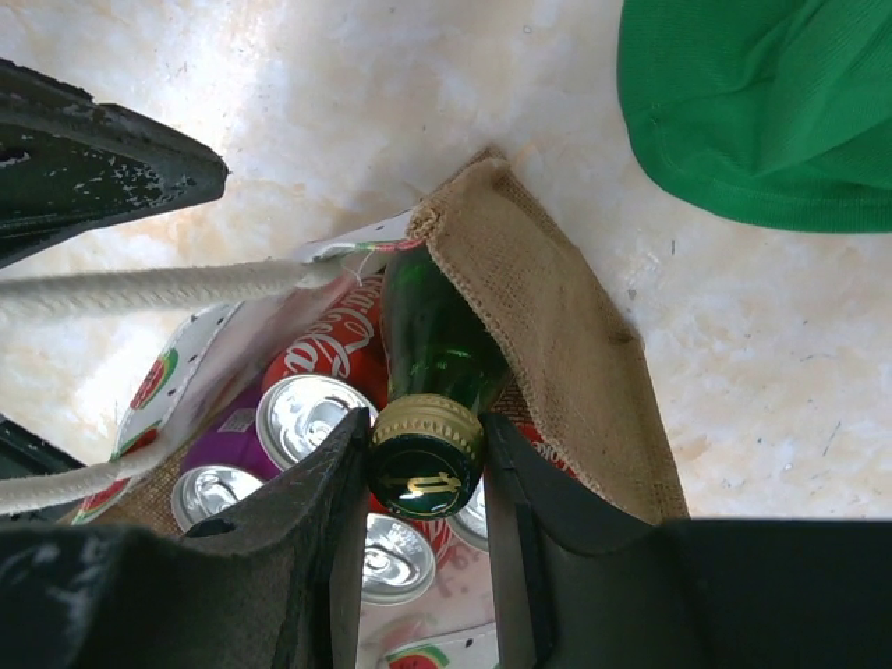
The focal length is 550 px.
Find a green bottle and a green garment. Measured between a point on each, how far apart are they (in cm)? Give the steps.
Green bottle: pixel (450, 372), depth ≈ 14.3 cm
Green garment: pixel (757, 101), depth ≈ 22.7 cm
Difference in the image plane ≈ 17.0 cm
Depth difference = 22.7 - 14.3 = 8.4 cm
Straight-line distance = √(difference in the image plane² + depth difference²) = √(17.0² + 8.4²) = 19.0 cm
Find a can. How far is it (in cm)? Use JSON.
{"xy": [298, 411], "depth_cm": 21.2}
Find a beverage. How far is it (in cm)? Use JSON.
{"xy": [209, 488], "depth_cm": 23.3}
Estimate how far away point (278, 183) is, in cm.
29.3
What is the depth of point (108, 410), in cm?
37.3
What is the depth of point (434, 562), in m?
0.235
